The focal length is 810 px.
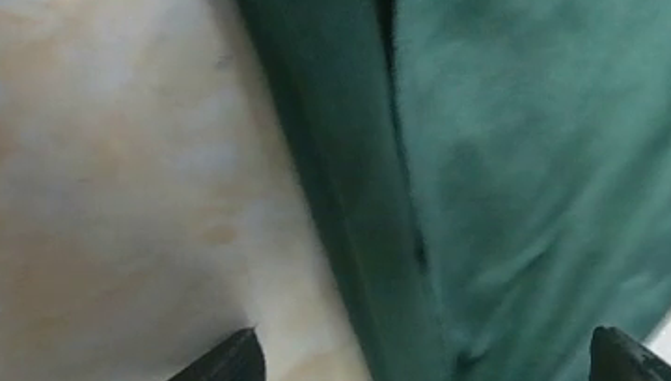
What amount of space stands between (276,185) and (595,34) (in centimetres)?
8.6

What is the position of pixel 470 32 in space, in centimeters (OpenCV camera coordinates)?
(2.5, -2.9, 15.0)

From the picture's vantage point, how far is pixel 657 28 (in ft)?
0.65

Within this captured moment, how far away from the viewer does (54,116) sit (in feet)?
0.35

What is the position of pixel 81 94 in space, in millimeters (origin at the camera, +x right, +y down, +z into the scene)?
(-32, -12, 107)

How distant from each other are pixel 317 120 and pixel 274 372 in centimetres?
5.7

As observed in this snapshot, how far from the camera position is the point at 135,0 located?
0.11 meters

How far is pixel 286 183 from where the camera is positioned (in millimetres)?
141

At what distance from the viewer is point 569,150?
193 millimetres

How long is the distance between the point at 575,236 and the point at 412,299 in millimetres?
68

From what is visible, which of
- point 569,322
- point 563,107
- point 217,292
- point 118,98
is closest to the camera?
point 118,98

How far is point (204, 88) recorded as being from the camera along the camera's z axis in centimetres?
12.0

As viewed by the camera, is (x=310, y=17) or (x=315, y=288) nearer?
(x=310, y=17)

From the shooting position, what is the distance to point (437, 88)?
5.90 inches

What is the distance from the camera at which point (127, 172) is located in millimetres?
118

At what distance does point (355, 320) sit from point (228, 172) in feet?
0.17

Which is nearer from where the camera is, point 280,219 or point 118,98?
point 118,98

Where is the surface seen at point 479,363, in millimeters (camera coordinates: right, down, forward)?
(39, 46, 209)

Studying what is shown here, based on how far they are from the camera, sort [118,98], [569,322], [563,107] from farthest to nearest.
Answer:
[569,322] > [563,107] > [118,98]

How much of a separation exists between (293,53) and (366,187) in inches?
1.27

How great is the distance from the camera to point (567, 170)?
0.646 ft
